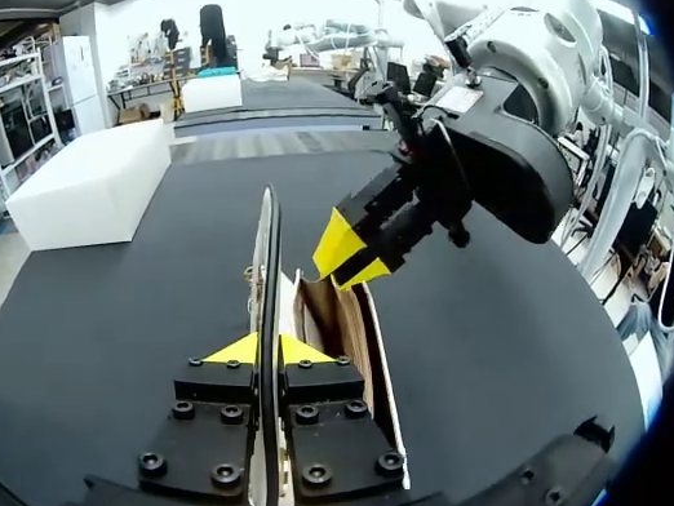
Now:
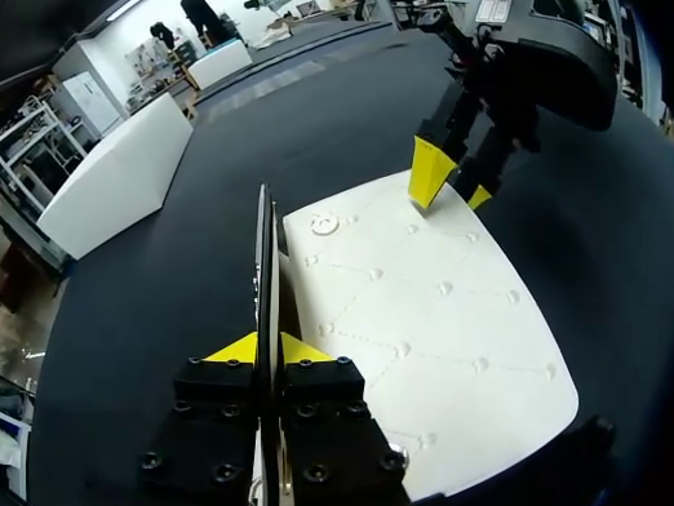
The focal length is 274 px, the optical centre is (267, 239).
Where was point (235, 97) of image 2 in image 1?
[217, 146]
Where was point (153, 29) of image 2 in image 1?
[163, 22]
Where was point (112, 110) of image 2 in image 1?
[93, 85]
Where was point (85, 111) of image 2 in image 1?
[69, 75]
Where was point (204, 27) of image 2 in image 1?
[209, 42]
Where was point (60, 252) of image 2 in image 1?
out of view
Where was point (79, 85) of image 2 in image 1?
[75, 47]
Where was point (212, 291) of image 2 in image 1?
[176, 344]
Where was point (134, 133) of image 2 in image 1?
[131, 163]
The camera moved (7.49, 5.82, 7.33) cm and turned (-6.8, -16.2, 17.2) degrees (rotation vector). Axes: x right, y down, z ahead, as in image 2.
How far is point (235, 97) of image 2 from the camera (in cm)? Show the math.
Match in image 1: (217, 146)
Lens distortion: too large to triangulate
Estimated depth ≈ 82.1 cm
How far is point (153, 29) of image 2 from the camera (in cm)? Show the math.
Match in image 1: (163, 22)
Lens distortion: too large to triangulate
Estimated depth ≈ 359.7 cm
